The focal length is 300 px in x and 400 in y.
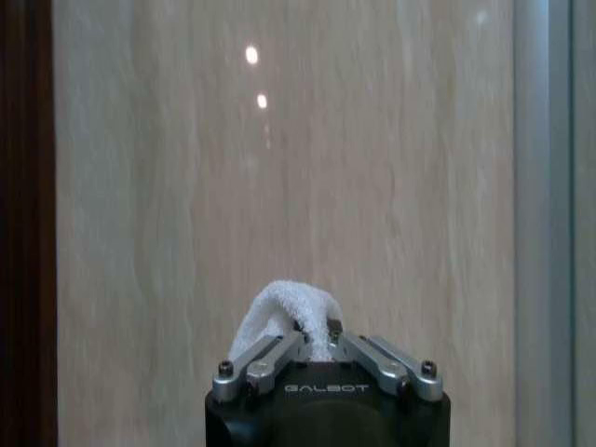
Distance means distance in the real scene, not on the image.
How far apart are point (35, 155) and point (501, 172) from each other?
0.459m

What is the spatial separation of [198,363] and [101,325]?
0.099 meters

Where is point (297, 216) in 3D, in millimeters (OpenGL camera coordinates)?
(-3, 8, -313)

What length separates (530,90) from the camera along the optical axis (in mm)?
295

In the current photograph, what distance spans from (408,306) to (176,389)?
0.815 feet

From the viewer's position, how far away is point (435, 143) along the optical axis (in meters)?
0.315

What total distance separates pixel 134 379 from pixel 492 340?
370mm

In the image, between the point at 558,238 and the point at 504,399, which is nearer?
the point at 558,238

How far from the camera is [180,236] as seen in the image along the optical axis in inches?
11.96

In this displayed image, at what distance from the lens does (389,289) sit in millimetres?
319

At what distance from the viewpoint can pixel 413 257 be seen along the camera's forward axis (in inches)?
12.51

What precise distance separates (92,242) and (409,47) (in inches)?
13.97

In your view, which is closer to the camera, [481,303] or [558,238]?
[558,238]

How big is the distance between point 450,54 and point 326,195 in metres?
0.170

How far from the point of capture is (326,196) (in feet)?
1.032

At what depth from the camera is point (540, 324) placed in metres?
0.293

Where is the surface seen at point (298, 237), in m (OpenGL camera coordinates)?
(-0.002, -0.008, -0.314)

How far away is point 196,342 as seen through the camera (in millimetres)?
308

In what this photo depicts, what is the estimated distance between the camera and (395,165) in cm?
31.6

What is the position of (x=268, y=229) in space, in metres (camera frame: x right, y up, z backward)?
(-0.033, -0.002, -0.311)
